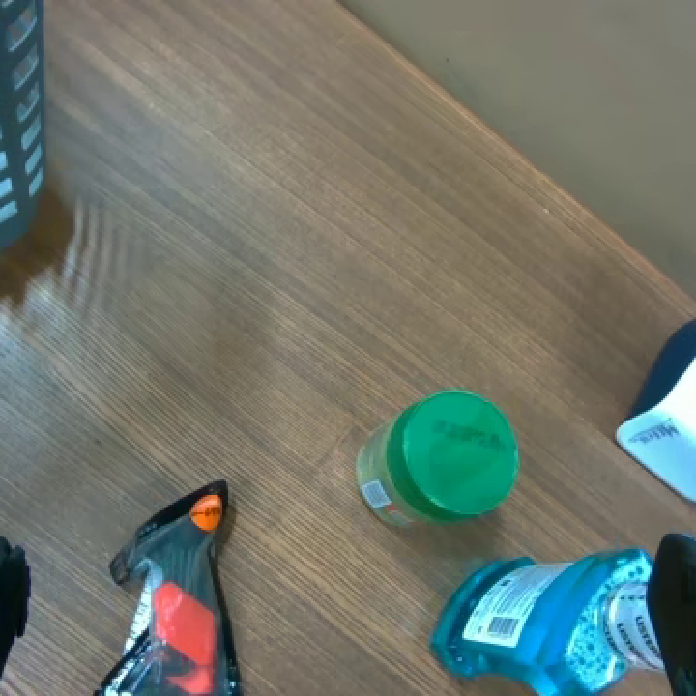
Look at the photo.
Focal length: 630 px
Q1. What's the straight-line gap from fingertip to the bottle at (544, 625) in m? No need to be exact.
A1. 0.22 metres

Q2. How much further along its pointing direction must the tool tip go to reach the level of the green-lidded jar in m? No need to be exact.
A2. 0.19 metres

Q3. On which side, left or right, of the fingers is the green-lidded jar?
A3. right

